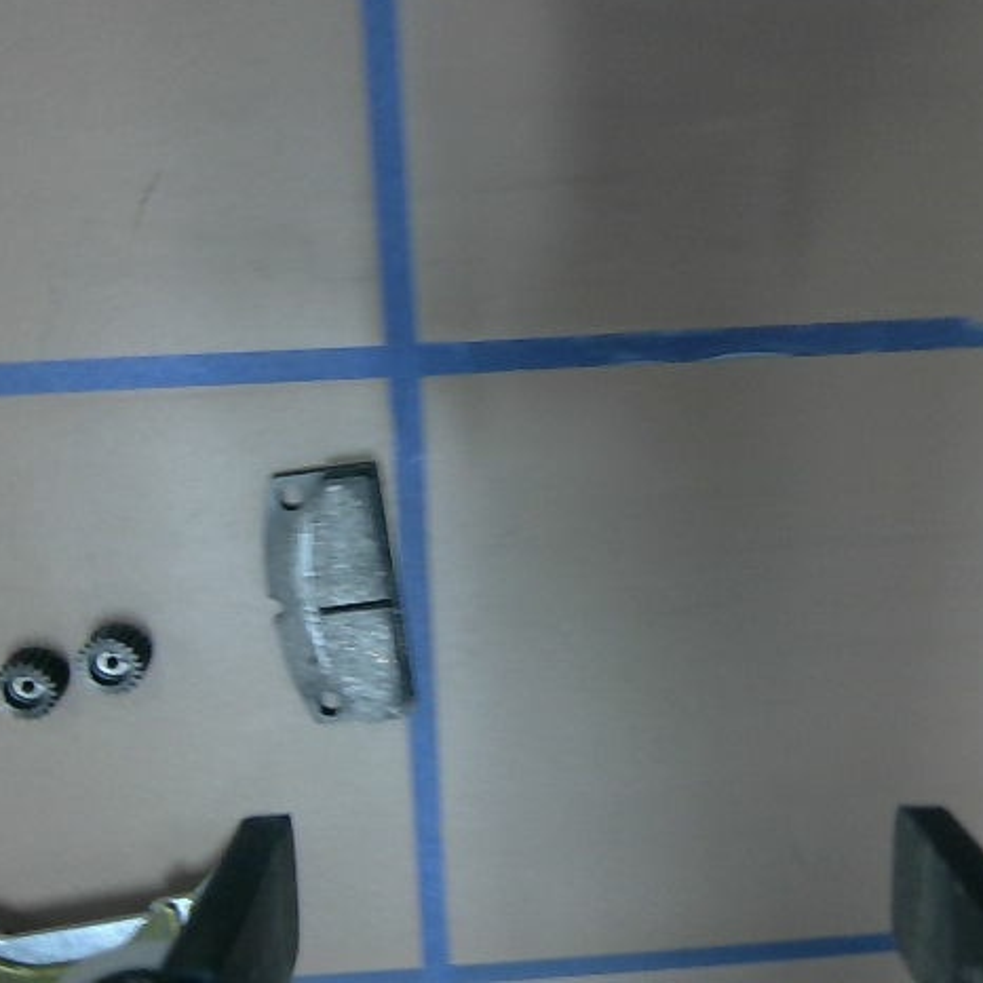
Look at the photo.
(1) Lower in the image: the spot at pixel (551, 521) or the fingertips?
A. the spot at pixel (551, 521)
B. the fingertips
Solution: B
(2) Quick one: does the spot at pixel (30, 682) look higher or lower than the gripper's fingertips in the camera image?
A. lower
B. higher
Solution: B
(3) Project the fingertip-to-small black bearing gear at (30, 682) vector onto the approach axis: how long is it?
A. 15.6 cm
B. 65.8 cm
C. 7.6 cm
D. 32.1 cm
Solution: A
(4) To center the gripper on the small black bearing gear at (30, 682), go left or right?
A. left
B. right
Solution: A
